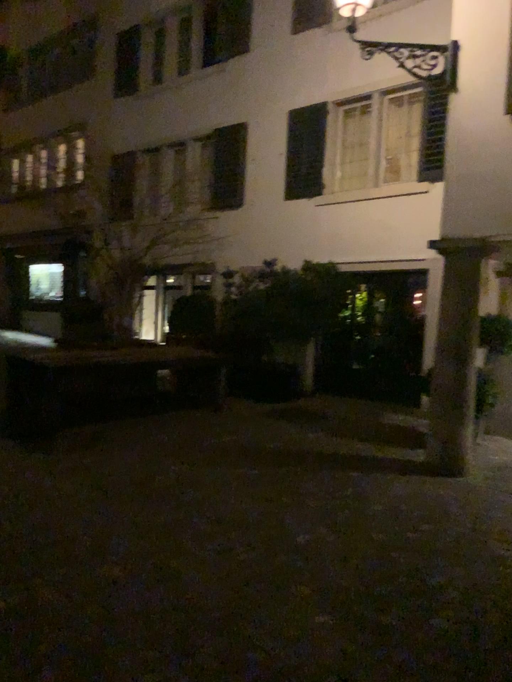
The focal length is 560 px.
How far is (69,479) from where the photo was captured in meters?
4.42

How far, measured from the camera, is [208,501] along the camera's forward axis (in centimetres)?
424

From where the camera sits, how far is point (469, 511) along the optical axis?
4.37 meters

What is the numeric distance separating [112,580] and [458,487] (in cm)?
327

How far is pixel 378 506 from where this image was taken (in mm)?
4359

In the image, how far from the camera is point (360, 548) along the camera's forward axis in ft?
11.8

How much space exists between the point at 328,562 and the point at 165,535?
1031 millimetres

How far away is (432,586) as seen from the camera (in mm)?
3141

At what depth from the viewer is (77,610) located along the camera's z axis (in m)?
2.63

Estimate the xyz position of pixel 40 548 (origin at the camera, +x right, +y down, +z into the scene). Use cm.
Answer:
(-123, 123, 321)

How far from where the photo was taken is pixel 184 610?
272 cm

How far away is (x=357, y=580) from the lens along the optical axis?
3164mm

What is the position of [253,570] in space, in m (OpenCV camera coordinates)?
(-0.01, 1.35, 3.22)

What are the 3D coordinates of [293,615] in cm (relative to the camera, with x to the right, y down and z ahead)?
(19, 139, 278)
